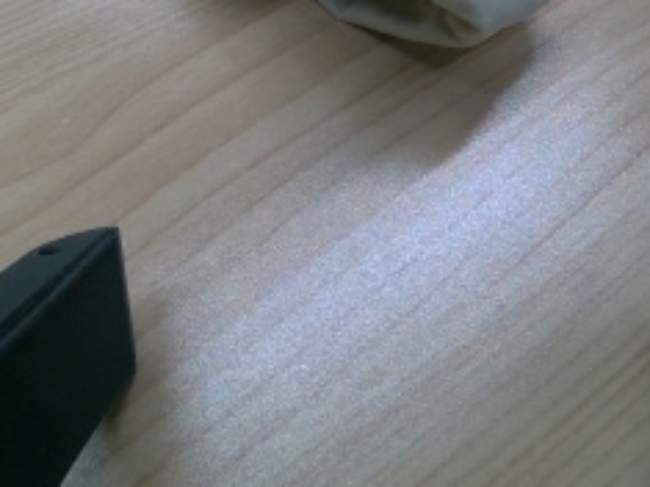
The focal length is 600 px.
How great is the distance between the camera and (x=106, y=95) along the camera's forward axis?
125 millimetres

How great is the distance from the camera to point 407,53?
0.125m

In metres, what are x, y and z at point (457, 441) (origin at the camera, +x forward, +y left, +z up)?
(0.094, -0.021, -0.031)

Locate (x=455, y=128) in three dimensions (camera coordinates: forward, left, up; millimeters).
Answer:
(117, -26, 23)

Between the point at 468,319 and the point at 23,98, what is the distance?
0.325ft

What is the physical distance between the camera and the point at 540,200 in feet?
0.360

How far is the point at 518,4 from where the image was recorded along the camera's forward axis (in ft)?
0.330

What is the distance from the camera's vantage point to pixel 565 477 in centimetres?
9.1

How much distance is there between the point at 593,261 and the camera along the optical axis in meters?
0.104

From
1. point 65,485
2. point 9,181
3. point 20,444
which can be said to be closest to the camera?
point 20,444

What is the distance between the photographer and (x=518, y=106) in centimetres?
11.8

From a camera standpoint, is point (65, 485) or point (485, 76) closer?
point (65, 485)

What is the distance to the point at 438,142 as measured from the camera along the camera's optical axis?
116 mm

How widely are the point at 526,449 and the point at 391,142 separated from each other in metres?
0.060

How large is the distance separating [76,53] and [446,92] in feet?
0.260

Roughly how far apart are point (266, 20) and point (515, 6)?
5.6cm

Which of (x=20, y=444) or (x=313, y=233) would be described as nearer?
(x=20, y=444)

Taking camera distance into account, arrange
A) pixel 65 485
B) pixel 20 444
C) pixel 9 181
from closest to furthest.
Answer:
pixel 20 444, pixel 65 485, pixel 9 181

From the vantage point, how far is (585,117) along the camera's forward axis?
117 mm

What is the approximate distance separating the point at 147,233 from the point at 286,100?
1.49 inches

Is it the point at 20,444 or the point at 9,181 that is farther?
the point at 9,181

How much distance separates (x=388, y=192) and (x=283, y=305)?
0.094 ft

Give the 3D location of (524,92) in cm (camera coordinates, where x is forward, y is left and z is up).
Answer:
(12.0, -4.1, 3.1)
